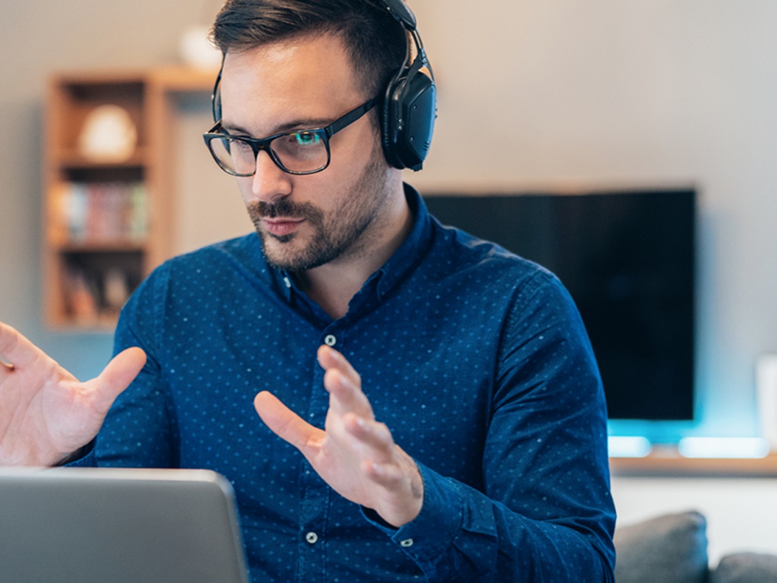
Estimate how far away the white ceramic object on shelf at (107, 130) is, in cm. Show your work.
Edge pixels: (78, 136), (137, 136)
True size: about 22.2 cm
Apparent size = 137 - 78 = 59 px
Focal length: about 980 px
Distance = focal length * true size / apparent size = 980 * 22.2 / 59 = 368.7 cm
